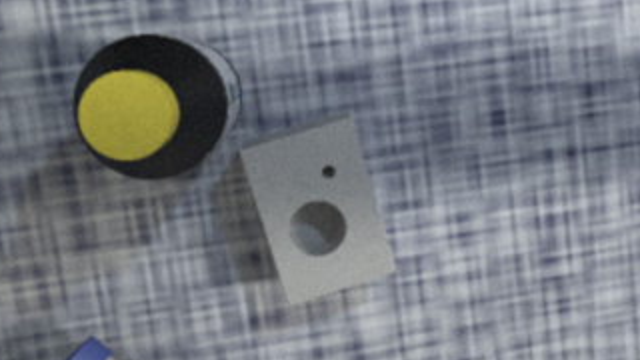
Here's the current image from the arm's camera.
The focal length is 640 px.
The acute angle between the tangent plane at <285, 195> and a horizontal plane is 0°.
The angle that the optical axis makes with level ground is 79°.
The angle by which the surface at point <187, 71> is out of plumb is 33°.
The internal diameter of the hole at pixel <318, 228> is 2.8 centimetres.
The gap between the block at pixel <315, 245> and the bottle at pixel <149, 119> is 0.9 centimetres.
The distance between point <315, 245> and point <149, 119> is 14.1 centimetres.
